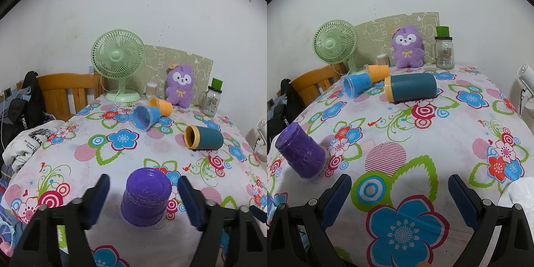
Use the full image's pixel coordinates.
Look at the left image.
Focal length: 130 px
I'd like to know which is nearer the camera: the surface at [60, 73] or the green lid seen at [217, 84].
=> the green lid seen at [217, 84]
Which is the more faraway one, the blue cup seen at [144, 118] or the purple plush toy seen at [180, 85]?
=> the purple plush toy
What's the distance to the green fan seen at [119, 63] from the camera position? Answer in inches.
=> 17.0 inches
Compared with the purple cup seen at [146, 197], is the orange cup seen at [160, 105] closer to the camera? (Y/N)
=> N
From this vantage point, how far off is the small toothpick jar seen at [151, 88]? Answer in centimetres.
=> 62.0 centimetres
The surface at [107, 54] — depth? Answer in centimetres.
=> 41.2 centimetres
